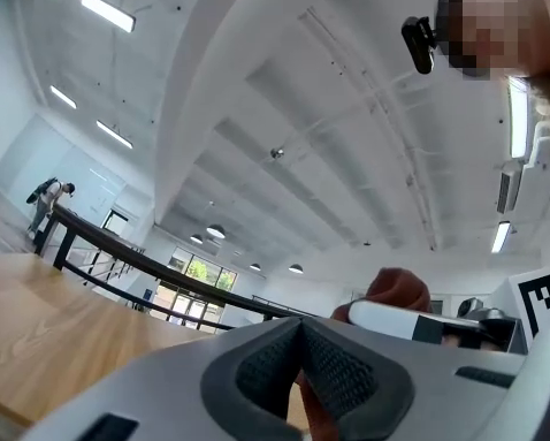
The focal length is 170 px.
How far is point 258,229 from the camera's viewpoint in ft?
22.322

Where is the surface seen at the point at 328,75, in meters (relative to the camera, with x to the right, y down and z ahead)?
(0.638, -1.940, 1.893)

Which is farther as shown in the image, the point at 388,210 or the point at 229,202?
the point at 229,202

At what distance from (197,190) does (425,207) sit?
21.269ft

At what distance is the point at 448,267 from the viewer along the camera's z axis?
3.450 meters

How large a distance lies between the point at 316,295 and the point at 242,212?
4.361m

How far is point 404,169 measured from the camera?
2.396 meters

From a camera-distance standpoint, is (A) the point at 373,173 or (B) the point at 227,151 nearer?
(A) the point at 373,173

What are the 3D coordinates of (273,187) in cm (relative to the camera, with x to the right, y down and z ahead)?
(-5.4, -88.6, 462.0)

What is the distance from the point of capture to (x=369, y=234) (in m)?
4.834

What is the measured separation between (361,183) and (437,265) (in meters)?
3.604

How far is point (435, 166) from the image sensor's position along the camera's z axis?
6.872ft

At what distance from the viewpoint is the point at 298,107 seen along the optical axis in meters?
2.525

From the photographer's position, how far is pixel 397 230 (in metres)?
4.077

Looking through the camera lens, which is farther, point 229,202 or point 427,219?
point 229,202

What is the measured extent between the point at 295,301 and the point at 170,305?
5.729 meters

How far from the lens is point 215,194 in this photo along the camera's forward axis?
5.675 metres

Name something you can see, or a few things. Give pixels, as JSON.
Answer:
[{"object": "brown cloth", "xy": [400, 286]}]
